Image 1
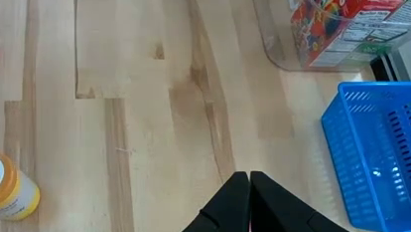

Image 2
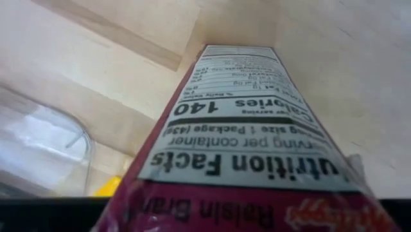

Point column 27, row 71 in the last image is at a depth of 154 mm.
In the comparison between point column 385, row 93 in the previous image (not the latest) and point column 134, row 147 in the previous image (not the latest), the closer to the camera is point column 134, row 147 in the previous image (not the latest).
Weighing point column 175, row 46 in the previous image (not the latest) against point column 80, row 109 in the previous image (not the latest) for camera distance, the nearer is point column 80, row 109 in the previous image (not the latest).
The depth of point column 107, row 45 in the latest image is 133 mm.
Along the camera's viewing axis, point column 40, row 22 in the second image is 133 mm out.
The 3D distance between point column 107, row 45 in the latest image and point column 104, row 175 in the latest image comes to 131 mm.
